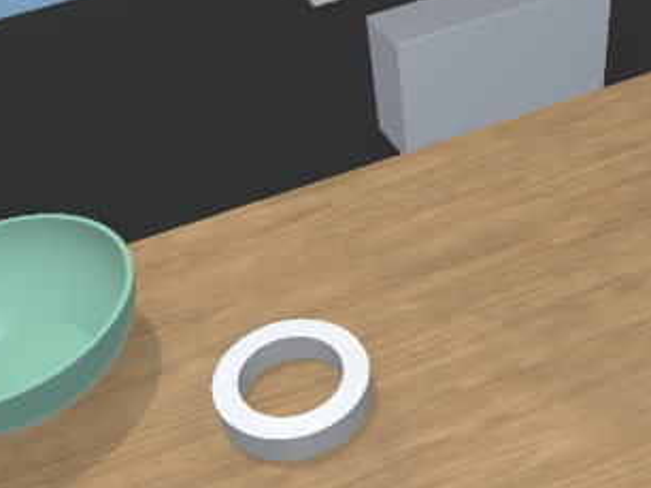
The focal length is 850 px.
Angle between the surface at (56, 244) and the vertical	21°
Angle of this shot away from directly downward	52°
